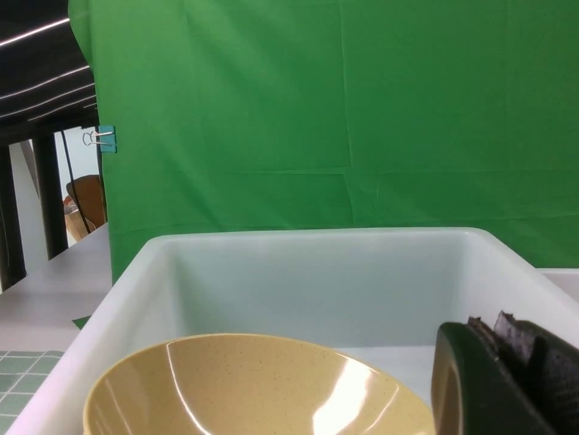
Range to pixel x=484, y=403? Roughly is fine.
9 cm
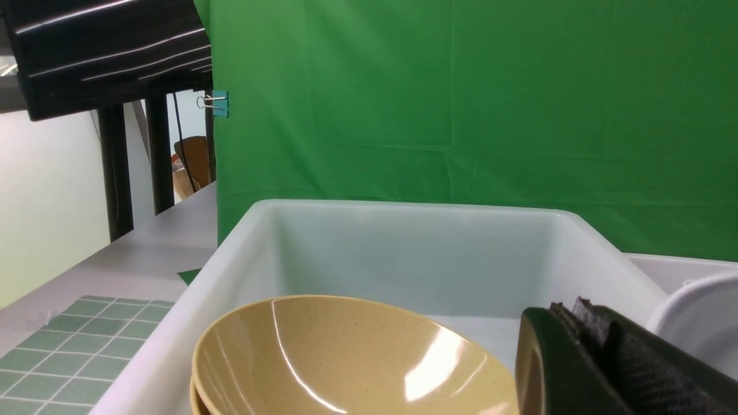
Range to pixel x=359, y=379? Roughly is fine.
42 cm
